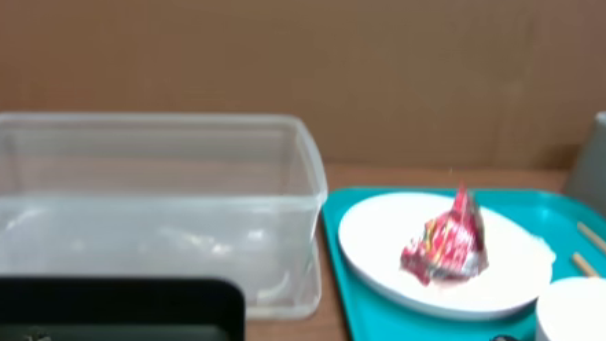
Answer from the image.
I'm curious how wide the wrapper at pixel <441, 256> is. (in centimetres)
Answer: 6.0
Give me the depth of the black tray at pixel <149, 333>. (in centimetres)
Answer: 32.9
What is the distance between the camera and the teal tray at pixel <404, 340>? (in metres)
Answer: 0.332
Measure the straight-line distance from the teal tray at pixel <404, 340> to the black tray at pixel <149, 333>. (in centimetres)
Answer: 19.0
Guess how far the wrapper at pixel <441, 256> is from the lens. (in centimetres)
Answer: 36.1
